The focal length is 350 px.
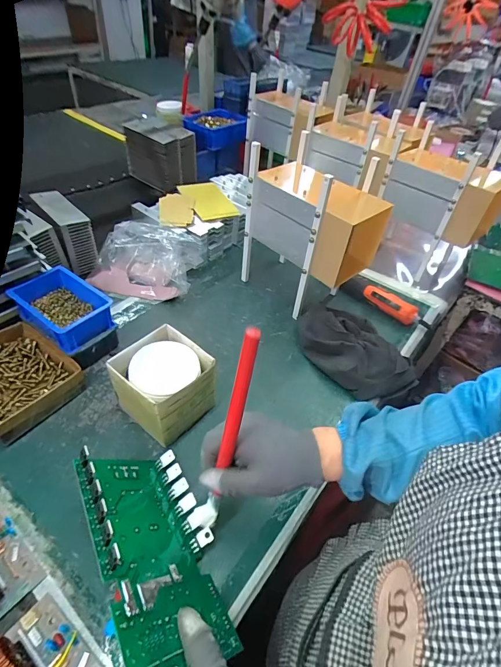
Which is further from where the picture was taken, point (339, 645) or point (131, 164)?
point (131, 164)

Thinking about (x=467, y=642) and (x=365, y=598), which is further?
(x=365, y=598)

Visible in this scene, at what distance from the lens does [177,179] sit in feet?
3.46

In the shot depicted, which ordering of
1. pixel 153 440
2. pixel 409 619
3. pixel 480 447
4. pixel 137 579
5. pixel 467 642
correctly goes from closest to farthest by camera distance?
pixel 467 642
pixel 409 619
pixel 480 447
pixel 137 579
pixel 153 440

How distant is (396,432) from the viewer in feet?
1.16

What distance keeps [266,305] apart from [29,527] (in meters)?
0.54

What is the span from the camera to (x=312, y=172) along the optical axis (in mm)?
680

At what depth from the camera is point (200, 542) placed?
0.40 metres

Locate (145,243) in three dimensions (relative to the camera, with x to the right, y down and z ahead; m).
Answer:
(-0.220, -0.188, 0.731)

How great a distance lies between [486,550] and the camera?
171 millimetres

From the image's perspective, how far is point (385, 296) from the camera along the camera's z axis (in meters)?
0.74

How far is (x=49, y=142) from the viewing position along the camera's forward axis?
136.5 centimetres

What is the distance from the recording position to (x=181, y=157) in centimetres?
104.8

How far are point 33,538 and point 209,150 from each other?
1.17 meters

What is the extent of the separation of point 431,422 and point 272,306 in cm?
45.4

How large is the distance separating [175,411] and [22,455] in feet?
0.72

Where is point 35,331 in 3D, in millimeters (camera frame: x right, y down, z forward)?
(-370, -3, 602)

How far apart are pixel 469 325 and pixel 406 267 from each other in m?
0.44

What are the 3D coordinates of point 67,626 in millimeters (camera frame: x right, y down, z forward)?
(-187, 300, 359)

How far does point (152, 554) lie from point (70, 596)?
0.355 feet

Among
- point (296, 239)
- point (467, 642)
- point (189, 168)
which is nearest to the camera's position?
point (467, 642)

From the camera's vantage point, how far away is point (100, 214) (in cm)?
105.7

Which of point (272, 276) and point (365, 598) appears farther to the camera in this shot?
point (272, 276)
